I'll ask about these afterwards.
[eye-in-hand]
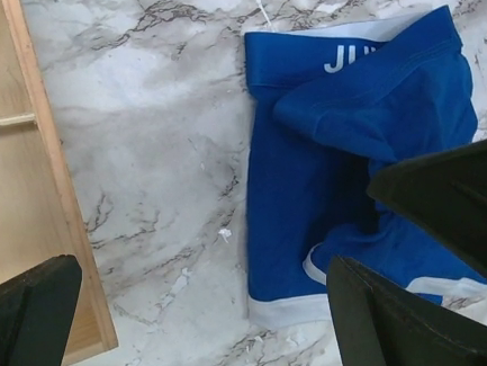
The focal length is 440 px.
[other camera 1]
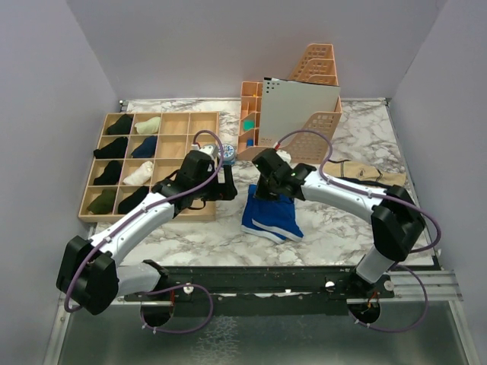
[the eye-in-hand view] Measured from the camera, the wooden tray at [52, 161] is 181 mm away.
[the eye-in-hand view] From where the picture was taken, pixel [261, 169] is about 274 mm away.
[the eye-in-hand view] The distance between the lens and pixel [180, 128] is 254 mm.
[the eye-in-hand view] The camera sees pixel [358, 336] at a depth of 115 mm.
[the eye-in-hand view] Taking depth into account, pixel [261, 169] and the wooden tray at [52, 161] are 129 mm apart.
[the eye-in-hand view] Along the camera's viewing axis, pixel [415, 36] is 287 mm out.
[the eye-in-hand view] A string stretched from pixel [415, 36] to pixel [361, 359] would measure 235 mm.
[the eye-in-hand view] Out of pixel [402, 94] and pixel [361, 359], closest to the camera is pixel [361, 359].
